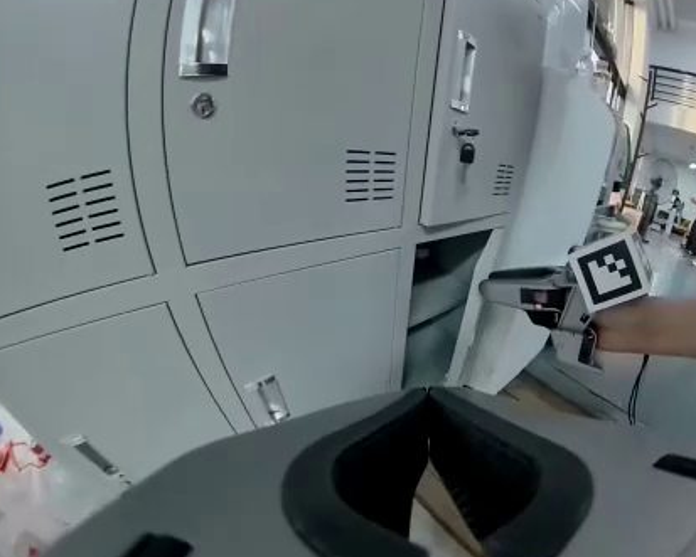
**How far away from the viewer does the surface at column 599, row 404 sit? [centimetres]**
61.5

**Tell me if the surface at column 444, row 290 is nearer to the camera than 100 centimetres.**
Yes

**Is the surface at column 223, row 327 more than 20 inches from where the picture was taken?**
No

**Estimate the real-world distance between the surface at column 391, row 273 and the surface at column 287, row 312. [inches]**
6.2

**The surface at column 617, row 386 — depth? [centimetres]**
61.1

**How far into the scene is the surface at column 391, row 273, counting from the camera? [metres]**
0.374

